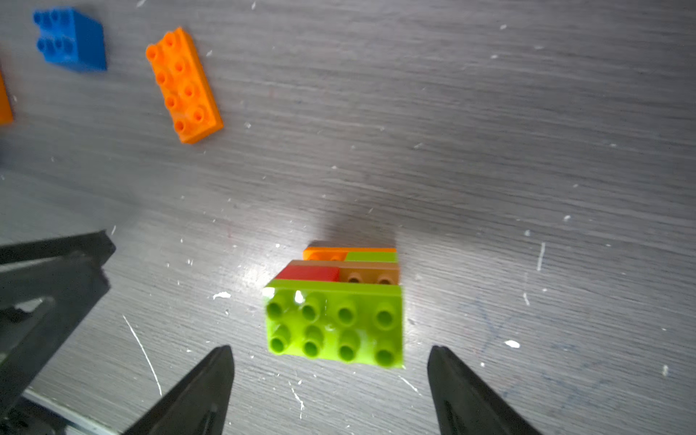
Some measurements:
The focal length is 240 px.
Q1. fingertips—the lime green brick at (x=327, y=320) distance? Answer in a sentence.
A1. The Euclidean distance from the gripper fingertips to the lime green brick at (x=327, y=320) is 1.4 cm.

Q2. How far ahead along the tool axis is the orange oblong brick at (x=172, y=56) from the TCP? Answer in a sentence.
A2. The forward distance from the fingertips along the gripper's pointing direction to the orange oblong brick at (x=172, y=56) is 13.1 cm.

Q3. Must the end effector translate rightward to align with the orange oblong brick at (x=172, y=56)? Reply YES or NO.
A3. NO

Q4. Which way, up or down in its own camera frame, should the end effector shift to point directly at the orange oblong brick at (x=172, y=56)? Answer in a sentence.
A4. For the jaws to point directly at the orange oblong brick at (x=172, y=56), the camera frame direction is up.

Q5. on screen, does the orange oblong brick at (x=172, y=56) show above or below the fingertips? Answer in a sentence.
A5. The orange oblong brick at (x=172, y=56) appears above the fingertips in the shot.

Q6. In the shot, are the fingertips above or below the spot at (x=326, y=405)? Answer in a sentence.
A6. In the shot, the fingertips are above the spot at (x=326, y=405).

